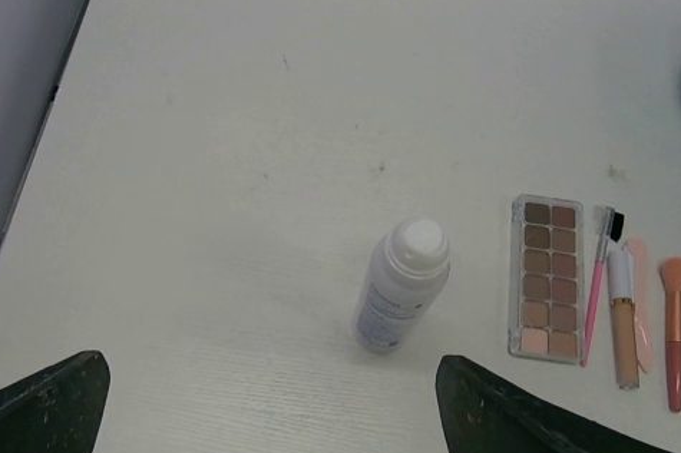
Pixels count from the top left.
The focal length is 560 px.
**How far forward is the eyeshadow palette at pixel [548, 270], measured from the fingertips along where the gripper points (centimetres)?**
20.7 cm.

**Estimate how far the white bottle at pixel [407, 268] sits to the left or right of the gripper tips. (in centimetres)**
6.1 cm right.

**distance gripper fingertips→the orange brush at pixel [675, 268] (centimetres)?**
40.7 cm.

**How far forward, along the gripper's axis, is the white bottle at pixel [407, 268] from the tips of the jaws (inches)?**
4.1 in.

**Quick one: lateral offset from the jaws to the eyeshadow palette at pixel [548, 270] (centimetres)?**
20.0 cm right.

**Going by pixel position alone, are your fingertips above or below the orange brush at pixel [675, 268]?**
Below.

